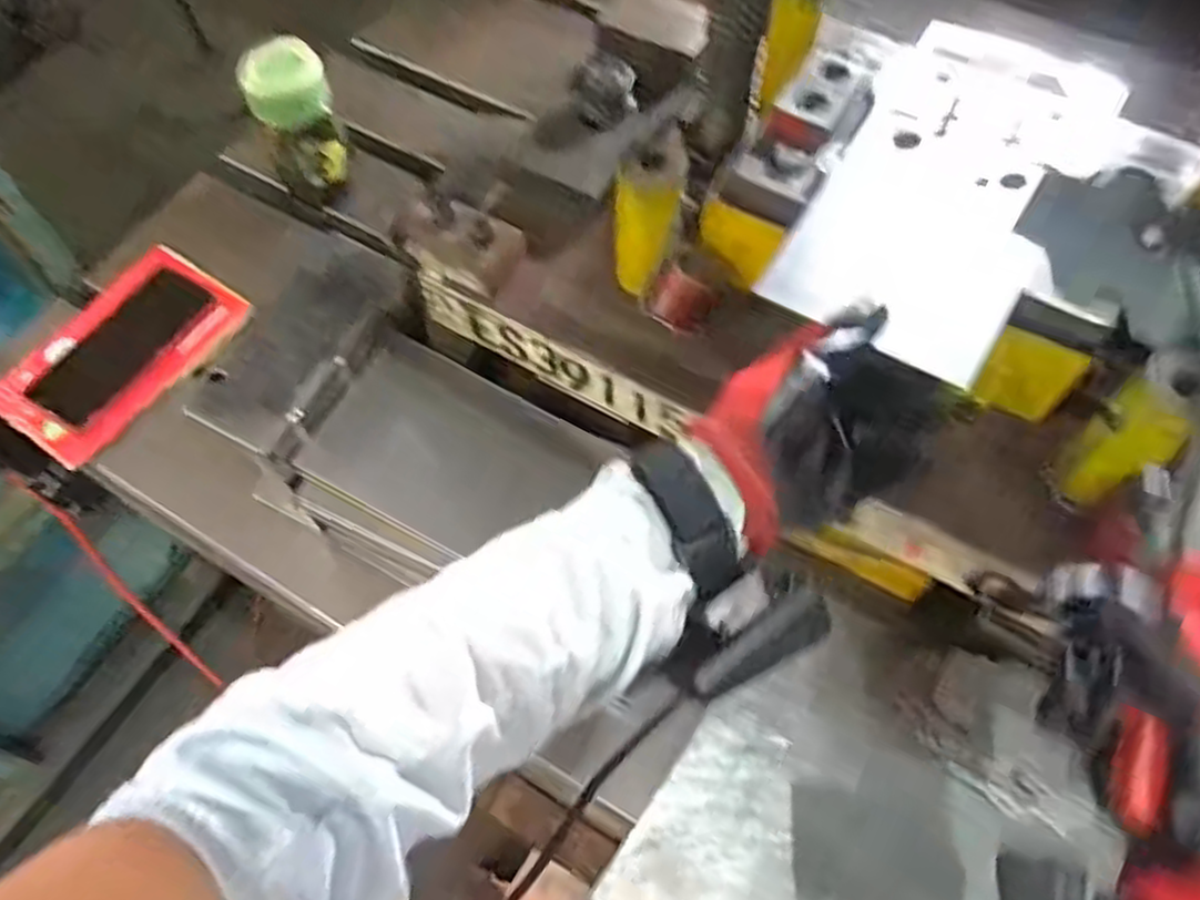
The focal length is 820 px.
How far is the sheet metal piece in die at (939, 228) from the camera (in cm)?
48.1
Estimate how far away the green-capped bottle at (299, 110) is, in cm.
71.0
